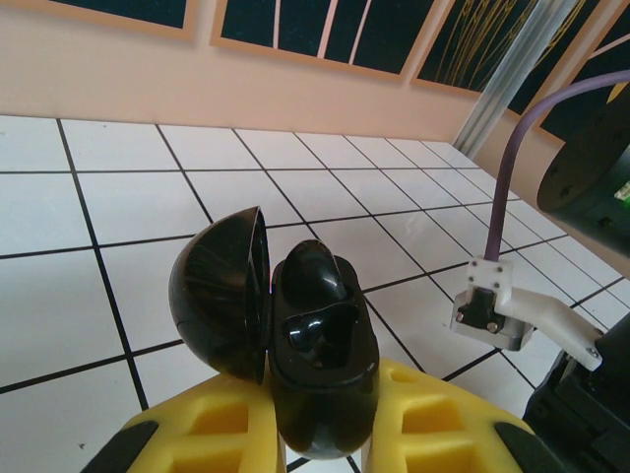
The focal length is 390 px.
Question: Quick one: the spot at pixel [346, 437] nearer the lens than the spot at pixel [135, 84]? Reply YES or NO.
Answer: YES

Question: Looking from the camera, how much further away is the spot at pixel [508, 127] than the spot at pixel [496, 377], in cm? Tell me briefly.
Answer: by 44.6 centimetres

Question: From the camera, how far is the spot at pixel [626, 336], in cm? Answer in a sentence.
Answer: That's 18.5 centimetres.

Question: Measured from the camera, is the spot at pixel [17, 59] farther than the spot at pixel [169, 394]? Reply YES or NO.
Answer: YES

